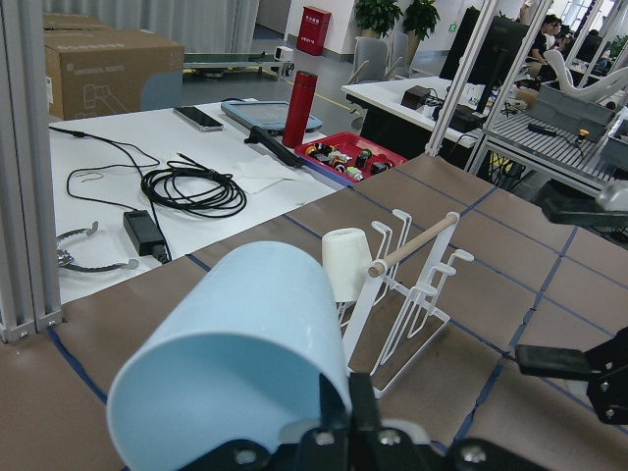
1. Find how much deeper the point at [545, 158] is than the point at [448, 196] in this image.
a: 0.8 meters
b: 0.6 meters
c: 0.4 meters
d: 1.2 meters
b
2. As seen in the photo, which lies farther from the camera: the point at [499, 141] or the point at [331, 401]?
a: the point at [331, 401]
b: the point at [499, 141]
b
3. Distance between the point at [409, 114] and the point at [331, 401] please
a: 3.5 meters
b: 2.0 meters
b
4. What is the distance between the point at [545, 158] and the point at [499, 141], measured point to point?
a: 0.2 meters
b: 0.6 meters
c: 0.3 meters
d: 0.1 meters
a
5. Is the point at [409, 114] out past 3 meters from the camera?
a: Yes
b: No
b
